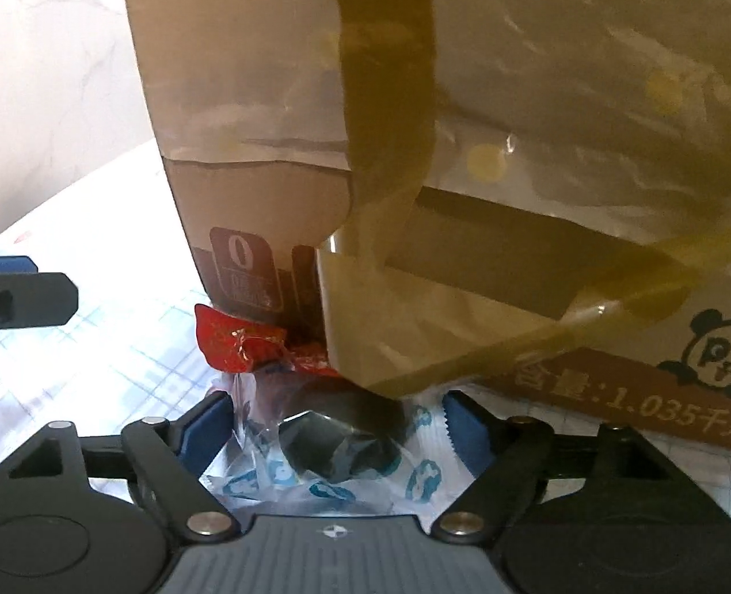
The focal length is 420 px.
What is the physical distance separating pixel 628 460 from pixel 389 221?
8.8 cm

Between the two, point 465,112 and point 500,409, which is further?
point 500,409

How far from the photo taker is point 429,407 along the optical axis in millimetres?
131

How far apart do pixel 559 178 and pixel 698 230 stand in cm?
3.9

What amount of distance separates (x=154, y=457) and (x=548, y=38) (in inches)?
4.66

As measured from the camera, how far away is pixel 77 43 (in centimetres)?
64.5

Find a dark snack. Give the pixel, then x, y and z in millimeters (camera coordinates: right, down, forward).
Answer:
(339, 453), at (-7, 43, 113)

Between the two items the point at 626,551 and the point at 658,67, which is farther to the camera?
the point at 658,67

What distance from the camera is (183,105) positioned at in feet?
0.42

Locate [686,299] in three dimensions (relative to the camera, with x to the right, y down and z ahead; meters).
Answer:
(0.089, 0.001, 0.095)

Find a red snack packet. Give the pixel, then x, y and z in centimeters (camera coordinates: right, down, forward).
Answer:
(247, 342), at (-4.6, 1.8, 16.3)

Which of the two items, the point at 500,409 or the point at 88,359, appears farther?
the point at 88,359

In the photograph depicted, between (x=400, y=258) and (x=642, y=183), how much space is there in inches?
2.73

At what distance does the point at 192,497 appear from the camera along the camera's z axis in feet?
0.20

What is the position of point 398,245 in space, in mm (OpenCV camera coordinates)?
(9, -15, 121)

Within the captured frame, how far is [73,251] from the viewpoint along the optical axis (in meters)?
0.26

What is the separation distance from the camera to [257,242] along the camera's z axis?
0.515ft

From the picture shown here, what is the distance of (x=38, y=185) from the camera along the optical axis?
0.73 m

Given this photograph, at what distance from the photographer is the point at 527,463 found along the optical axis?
7.6 cm
